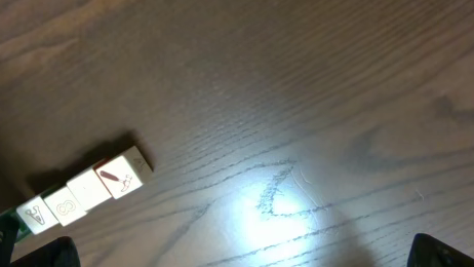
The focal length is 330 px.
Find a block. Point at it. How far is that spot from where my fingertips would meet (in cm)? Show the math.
Where the fingertips would meet: pixel (236, 264), depth: about 9.5 cm
Block: pixel (124, 174), depth: about 27.5 cm
Forward = object depth - fingertip depth = 27.5 - 9.5 = 18.0 cm
Right of the fingertips: about -9.3 cm
Down from the fingertips: about -0.9 cm
Total distance = sqrt(forward^2 + right^2 + down^2) = sqrt(18.0^2 + (-9.3)^2 + (-0.9)^2) = 20.3 cm
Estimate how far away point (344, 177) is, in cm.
28.8
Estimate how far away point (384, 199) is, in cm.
29.0
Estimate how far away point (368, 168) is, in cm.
28.4
